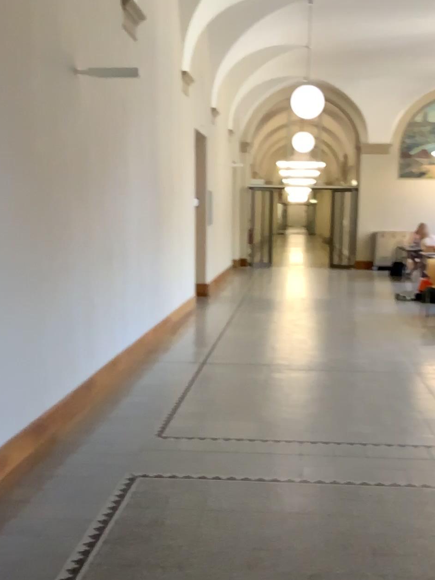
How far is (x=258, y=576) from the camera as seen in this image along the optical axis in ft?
9.66

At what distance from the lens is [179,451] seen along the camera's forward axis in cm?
449

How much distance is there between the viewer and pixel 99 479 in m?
4.02

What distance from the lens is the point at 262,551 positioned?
3.16 metres

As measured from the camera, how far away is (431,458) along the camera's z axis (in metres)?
4.37

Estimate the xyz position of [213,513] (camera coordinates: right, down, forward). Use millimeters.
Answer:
(-19, 1089, 3573)

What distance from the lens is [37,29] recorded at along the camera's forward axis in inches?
177

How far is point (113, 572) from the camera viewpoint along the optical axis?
298 centimetres

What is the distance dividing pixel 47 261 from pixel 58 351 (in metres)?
0.62

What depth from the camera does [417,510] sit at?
3.60 metres

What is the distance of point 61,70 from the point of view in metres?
4.90

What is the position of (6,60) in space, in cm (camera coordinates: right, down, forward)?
(-109, -118, 401)

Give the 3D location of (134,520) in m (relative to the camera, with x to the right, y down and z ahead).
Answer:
(-0.39, 1.09, 3.49)
